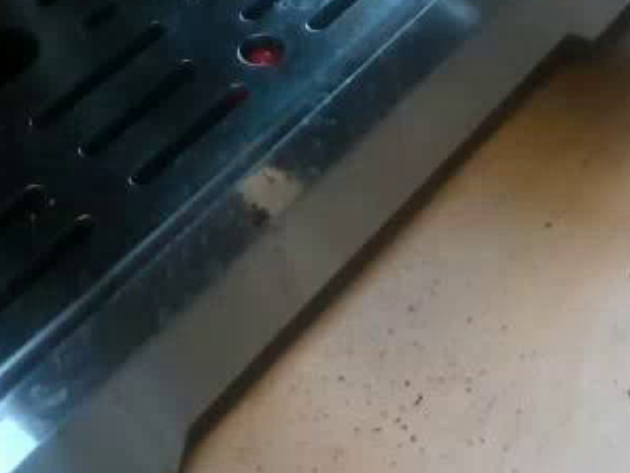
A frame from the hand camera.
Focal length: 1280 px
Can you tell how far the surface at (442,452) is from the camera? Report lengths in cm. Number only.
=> 29.0
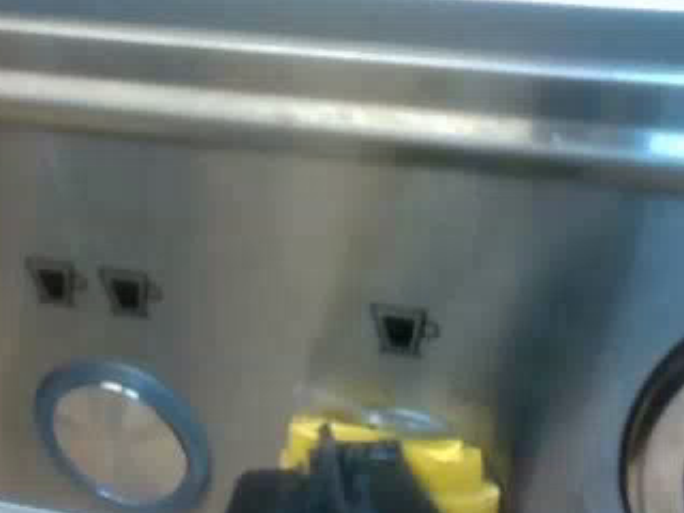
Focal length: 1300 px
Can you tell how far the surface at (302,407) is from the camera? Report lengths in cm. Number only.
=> 12.7
